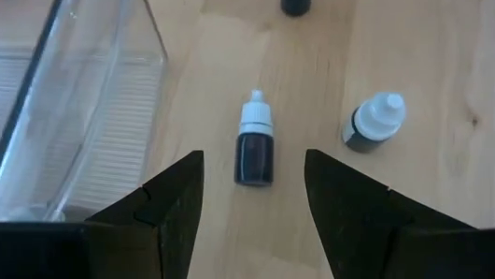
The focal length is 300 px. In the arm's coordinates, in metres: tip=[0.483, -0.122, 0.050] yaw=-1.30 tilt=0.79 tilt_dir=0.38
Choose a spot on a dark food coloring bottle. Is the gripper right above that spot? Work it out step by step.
Dark food coloring bottle: pixel (254, 168)
Going straight down, the gripper lands at: (259, 187)
Error right in the picture ≈ -0.002 m
Error up in the picture ≈ 0.008 m
Picture right, in the arm's axes = (cos(yaw), sin(yaw)) = (cos(-1.30), sin(-1.30)) = (0.267, -0.964)
Picture up, in the arm's axes = (-sin(yaw), cos(yaw)) = (0.964, 0.267)
Move = error right * picture right + error up * picture up = -0.002 * (0.267, -0.964) + 0.008 * (0.964, 0.267) = (0.007, 0.004) m
Target = tip + move = (0.483, -0.122) + (0.007, 0.004) = (0.490, -0.118) m
Length of the move = sqrt(0.007^2 + 0.004^2) = 0.008 m
Lined up (within 0.02 m)? 0.008 < 0.02, so yes
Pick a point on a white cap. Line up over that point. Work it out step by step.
White cap: pixel (256, 114)
Going straight down, the gripper lands at: (259, 187)
Error right in the picture ≈ 0.000 m
Error up in the picture ≈ 0.034 m
Picture right, in the arm's axes = (cos(yaw), sin(yaw)) = (cos(-1.30), sin(-1.30)) = (0.267, -0.964)
Picture up, in the arm's axes = (-sin(yaw), cos(yaw)) = (0.964, 0.267)
Move = error right * picture right + error up * picture up = 0.000 * (0.267, -0.964) + 0.034 * (0.964, 0.267) = (0.033, 0.009) m
Target = tip + move = (0.483, -0.122) + (0.033, 0.009) = (0.516, -0.113) m
Length of the move = sqrt(0.033^2 + 0.009^2) = 0.034 m
Lined up before the move (within 0.02 m)? 0.034 >= 0.02, so no
